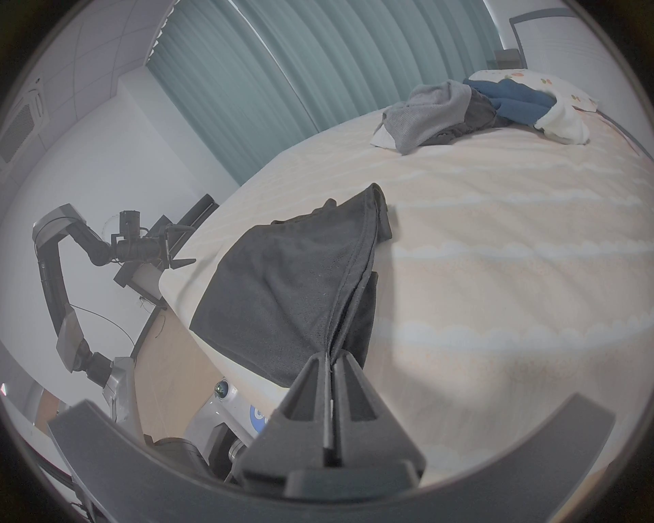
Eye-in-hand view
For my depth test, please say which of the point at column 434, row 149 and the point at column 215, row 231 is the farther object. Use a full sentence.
Out of the point at column 434, row 149 and the point at column 215, row 231, the one further from the camera is the point at column 215, row 231.

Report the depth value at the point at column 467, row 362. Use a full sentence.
The estimated depth of the point at column 467, row 362 from the camera is 8.1 cm.

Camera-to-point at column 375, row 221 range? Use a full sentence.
The distance between the camera and the point at column 375, row 221 comes out to 16.7 cm.

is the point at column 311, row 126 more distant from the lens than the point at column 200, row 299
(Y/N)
Y

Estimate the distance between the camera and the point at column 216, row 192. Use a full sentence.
From where the picture was taken, the point at column 216, row 192 is about 219.4 cm away.

